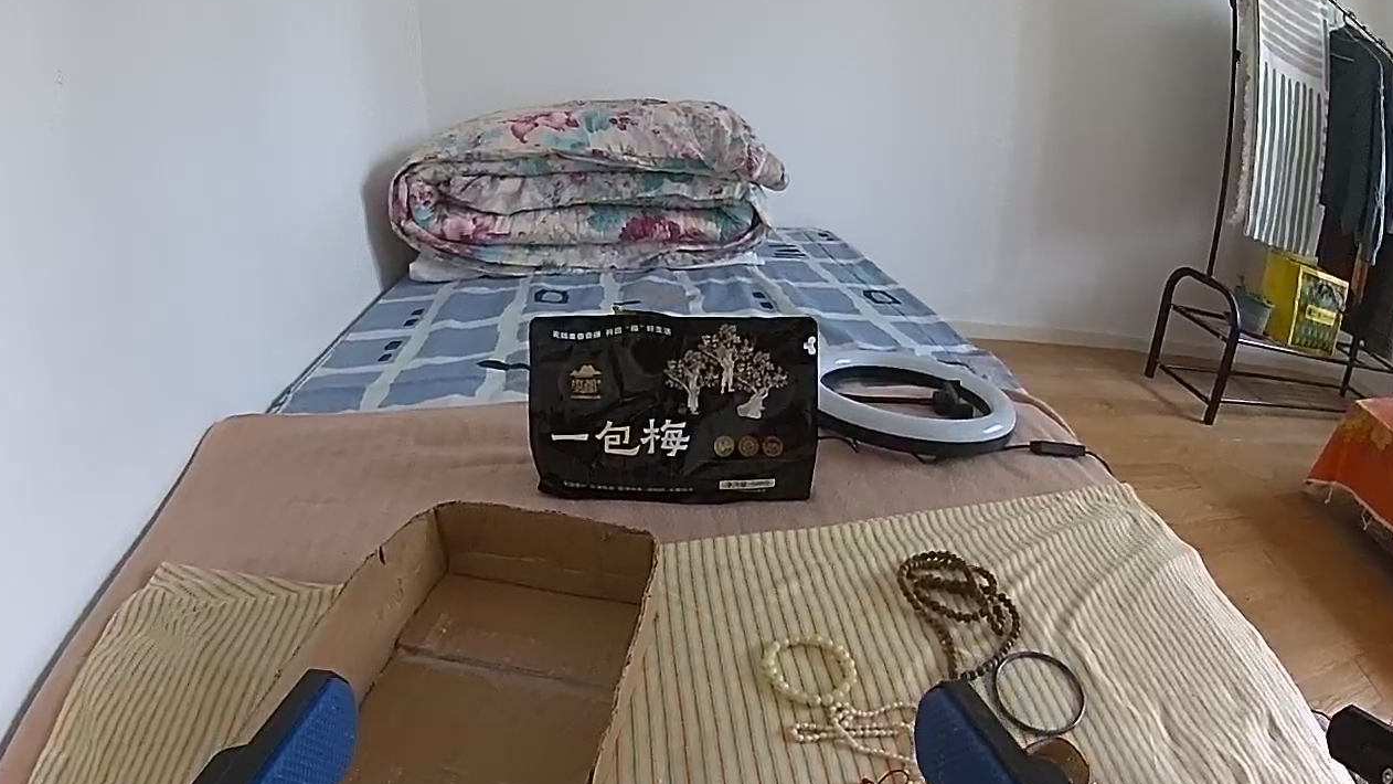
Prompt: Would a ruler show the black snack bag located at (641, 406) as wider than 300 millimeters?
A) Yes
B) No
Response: B)

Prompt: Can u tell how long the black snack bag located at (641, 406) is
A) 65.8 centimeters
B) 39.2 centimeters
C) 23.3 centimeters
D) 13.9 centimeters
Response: C)

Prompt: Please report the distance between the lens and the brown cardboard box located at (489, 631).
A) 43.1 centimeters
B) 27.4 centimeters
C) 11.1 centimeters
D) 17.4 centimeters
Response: A)

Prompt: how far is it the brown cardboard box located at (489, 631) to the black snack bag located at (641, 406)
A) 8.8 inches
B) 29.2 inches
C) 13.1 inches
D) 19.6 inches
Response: A)

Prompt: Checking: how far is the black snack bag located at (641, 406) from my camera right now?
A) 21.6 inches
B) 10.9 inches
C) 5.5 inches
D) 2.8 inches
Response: A)

